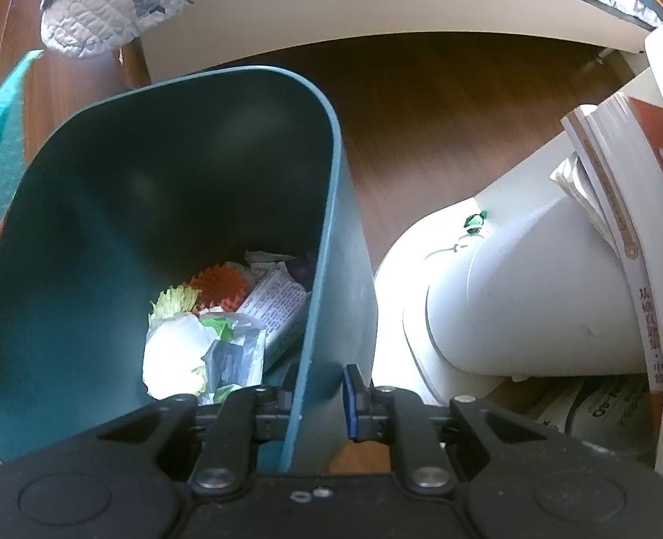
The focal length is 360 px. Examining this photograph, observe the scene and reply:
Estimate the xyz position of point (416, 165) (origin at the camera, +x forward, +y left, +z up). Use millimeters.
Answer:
(552, -132, 163)

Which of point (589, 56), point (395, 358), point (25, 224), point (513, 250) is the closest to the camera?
point (25, 224)

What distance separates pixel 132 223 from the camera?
0.806 feet

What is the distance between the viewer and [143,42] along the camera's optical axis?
9.69 inches

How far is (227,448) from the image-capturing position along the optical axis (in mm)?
65

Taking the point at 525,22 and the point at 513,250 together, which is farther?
the point at 525,22

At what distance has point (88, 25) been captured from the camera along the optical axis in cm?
19.2

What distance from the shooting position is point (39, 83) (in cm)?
44.0

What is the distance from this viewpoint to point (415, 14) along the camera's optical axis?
1.207ft

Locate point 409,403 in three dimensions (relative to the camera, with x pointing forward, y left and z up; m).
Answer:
(0.092, -0.021, -0.035)

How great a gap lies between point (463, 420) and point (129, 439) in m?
0.078

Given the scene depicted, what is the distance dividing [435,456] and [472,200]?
1.728 ft

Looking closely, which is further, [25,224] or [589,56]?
[589,56]

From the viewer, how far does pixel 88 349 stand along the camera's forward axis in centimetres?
22.9

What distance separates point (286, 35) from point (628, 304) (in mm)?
388

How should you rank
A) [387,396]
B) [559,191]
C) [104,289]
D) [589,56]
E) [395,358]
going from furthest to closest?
[589,56] > [395,358] > [559,191] > [104,289] > [387,396]

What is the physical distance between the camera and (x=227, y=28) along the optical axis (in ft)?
0.927

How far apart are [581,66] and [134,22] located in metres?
1.194

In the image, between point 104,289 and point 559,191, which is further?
point 559,191

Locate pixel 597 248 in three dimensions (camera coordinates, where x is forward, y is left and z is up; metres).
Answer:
(0.201, -0.179, 0.016)

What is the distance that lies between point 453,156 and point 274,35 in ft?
1.207

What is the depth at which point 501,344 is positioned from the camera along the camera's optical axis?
12.88 inches

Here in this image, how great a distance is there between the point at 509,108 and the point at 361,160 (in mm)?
384
